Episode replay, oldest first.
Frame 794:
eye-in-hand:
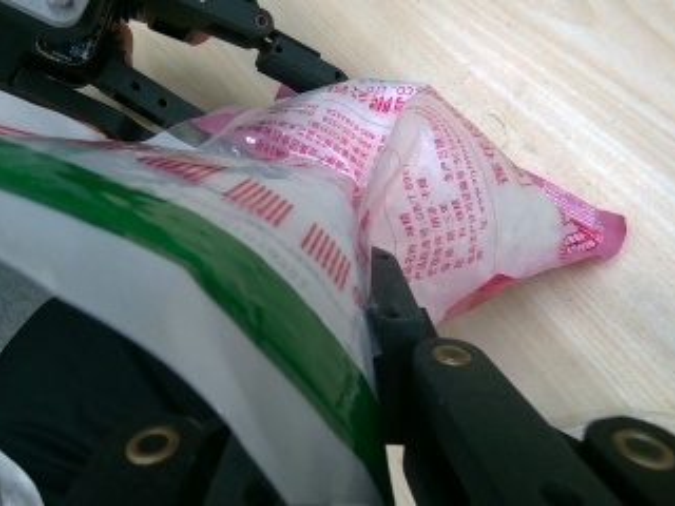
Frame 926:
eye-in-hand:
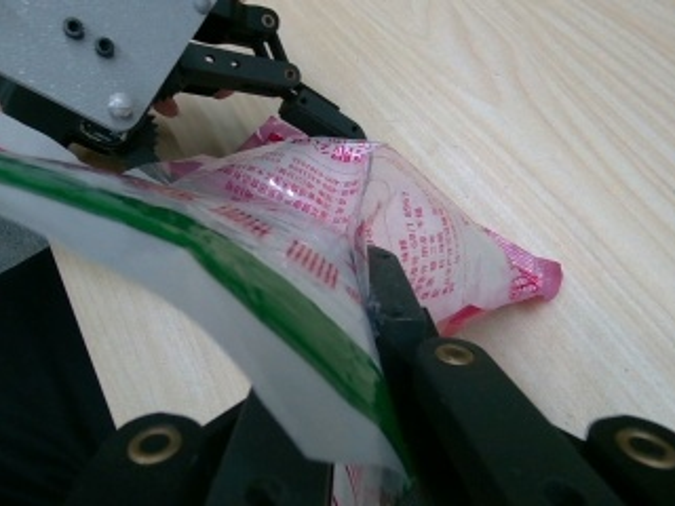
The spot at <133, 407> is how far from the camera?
That's 20.2 cm.

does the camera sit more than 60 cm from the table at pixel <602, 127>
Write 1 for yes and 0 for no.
0

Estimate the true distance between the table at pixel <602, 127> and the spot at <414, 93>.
~9.2 cm

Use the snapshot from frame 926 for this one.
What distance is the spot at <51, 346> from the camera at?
Around 29.8 cm.

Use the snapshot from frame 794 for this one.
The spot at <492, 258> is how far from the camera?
That's 14.9 cm.

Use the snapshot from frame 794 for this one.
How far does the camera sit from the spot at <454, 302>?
Roughly 16.4 cm from the viewpoint.

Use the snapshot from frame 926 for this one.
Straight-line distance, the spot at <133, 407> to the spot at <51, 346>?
It comes to 14.0 cm.

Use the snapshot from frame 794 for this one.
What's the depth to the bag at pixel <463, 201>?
It's roughly 13.9 cm from the lens.

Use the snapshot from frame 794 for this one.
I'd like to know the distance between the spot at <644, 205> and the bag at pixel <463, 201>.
Somewhere around 9.5 cm.

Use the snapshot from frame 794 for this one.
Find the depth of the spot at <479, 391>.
It's 6.4 cm away.

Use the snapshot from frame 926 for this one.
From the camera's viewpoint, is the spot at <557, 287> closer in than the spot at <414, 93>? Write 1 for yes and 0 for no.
1

